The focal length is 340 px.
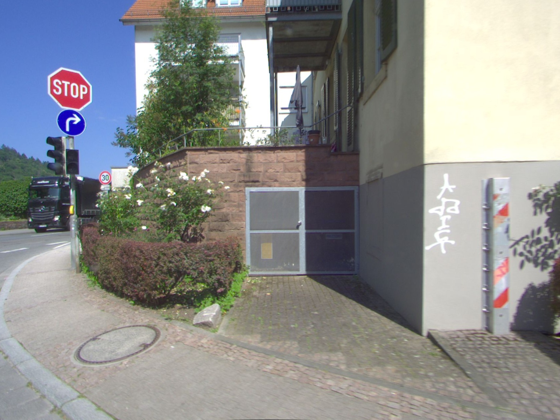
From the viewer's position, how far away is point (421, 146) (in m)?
3.68

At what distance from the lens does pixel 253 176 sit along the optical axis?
6.53 meters

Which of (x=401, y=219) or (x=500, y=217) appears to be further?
(x=401, y=219)

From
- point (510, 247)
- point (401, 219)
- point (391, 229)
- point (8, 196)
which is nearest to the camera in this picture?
point (510, 247)

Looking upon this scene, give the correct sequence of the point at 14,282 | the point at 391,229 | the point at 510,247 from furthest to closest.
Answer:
1. the point at 14,282
2. the point at 391,229
3. the point at 510,247

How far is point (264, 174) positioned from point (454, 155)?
3.67 metres

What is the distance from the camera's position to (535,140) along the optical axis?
139 inches

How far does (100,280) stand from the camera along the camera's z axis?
639 centimetres

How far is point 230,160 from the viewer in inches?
259

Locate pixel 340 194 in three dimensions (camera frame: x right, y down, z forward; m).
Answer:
(1.41, -0.35, 8.14)

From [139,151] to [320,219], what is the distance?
5.49m

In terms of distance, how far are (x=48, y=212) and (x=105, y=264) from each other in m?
23.3

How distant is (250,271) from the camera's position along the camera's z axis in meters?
6.57

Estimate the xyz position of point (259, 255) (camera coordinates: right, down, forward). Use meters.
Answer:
(-0.50, 1.04, 8.14)

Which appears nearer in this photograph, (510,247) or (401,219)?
(510,247)

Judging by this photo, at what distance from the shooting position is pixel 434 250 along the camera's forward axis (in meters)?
3.56

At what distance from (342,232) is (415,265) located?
2.73 meters

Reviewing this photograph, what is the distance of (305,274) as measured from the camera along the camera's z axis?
6577 millimetres

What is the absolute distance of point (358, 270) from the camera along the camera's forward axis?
21.5 feet

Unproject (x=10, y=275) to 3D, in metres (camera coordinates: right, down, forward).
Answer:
(-6.54, 1.53, 8.07)

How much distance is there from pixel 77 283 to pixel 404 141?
6.13 meters

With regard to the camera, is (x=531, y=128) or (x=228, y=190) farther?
(x=228, y=190)

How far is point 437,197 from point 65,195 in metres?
27.0
